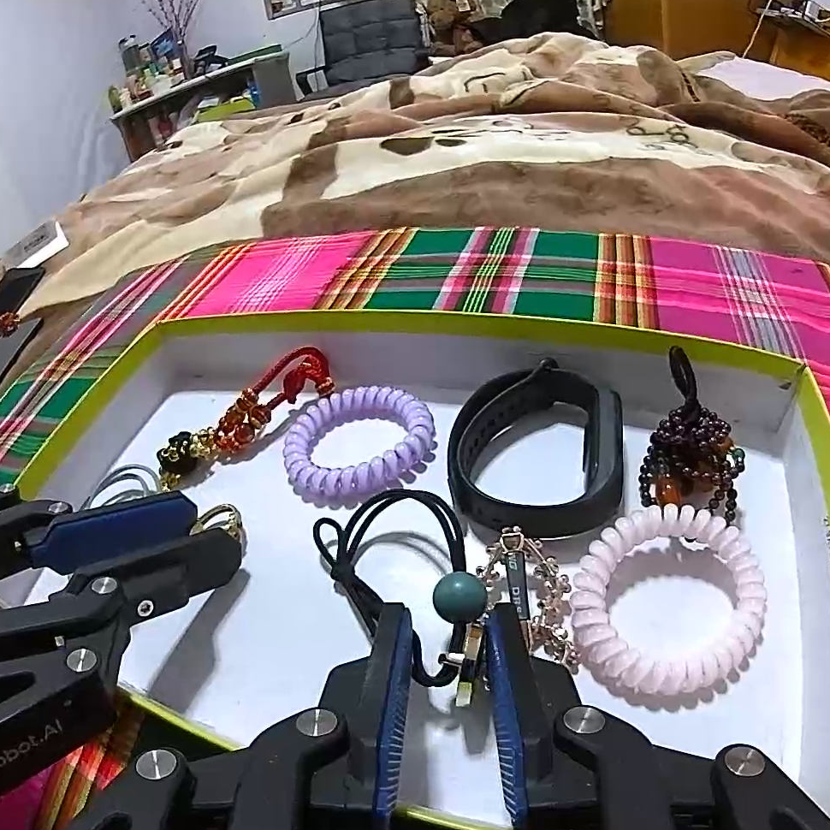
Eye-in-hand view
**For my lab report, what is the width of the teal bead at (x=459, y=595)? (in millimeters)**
13 millimeters

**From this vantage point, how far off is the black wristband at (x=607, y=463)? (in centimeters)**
14.7 centimeters

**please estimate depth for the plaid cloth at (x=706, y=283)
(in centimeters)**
23.9 centimeters

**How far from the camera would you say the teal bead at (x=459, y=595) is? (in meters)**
0.121 meters

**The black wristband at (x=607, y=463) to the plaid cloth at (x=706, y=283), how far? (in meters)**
0.164 meters

